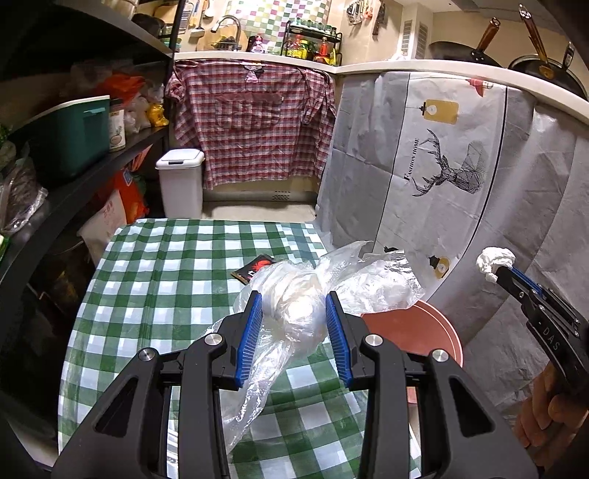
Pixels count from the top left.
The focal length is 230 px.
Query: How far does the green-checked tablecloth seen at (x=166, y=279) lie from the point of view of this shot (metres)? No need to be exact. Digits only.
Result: 0.34
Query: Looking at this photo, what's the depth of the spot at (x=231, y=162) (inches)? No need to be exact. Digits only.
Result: 41
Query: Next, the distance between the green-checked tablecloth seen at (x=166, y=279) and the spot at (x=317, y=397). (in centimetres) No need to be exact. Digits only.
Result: 30
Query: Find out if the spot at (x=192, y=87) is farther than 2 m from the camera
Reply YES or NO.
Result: NO
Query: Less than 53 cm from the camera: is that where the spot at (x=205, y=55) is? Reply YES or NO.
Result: NO
